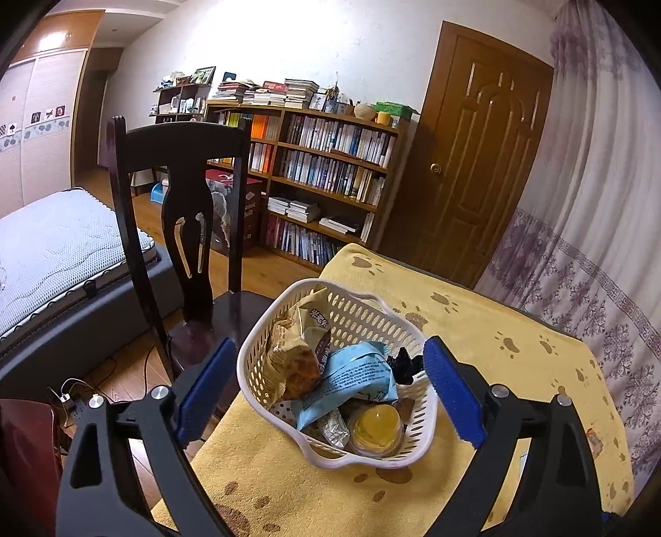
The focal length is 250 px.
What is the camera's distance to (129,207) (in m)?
0.362

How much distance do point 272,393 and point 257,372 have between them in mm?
24

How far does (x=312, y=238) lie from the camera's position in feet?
6.028

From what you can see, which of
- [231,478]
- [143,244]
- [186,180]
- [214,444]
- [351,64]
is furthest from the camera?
[351,64]

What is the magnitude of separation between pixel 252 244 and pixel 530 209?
1.931 m

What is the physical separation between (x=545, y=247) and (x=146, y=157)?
164.7cm

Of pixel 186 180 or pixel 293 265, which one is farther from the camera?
pixel 293 265

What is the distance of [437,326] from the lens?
0.376 m

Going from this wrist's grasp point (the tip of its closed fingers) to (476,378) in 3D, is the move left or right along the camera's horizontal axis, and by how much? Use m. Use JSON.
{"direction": "right", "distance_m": 0.056}

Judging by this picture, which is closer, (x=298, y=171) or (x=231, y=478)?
(x=231, y=478)

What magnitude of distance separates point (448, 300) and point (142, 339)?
4.037 ft

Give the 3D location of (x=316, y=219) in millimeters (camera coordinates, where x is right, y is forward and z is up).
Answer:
(-86, 1810, 367)

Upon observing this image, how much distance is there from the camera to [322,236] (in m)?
1.805

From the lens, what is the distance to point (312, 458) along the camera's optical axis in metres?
0.120

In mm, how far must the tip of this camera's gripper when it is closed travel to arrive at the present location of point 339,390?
73

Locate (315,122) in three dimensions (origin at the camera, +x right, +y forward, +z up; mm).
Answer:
(-83, 1497, 989)

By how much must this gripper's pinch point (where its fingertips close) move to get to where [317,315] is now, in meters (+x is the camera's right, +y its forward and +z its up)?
(-0.009, 0.083, -0.003)

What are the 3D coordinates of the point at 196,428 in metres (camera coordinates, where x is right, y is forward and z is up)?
(-0.045, 0.066, -0.054)

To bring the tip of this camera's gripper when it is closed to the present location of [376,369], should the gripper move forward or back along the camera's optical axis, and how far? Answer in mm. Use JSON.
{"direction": "forward", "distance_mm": 61}

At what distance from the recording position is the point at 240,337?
0.647 meters

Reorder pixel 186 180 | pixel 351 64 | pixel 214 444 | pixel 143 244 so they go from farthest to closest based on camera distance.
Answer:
1. pixel 351 64
2. pixel 143 244
3. pixel 186 180
4. pixel 214 444

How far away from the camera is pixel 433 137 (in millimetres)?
1397

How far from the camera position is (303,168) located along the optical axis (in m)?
1.663

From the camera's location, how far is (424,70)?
121.1cm

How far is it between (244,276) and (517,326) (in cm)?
153.6

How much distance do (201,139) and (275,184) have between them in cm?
134.4

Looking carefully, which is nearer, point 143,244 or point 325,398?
point 325,398
